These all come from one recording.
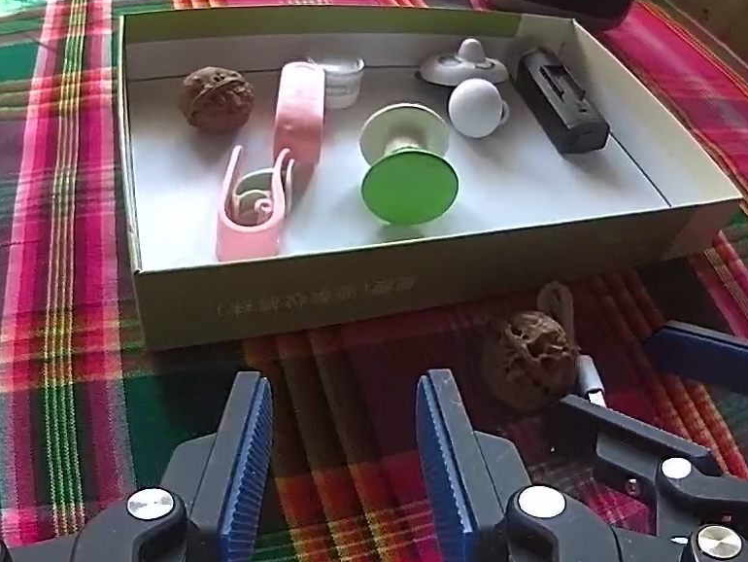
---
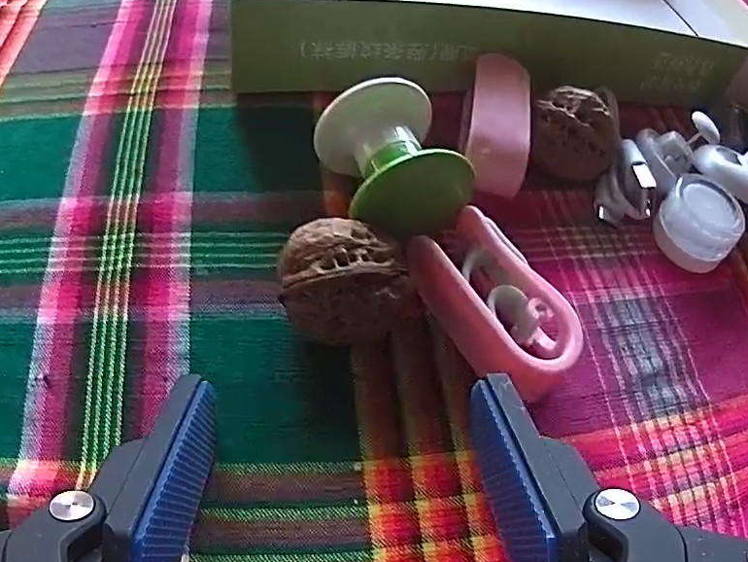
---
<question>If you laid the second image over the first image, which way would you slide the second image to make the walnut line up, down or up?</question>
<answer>up</answer>
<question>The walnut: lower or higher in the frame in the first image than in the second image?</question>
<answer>higher</answer>
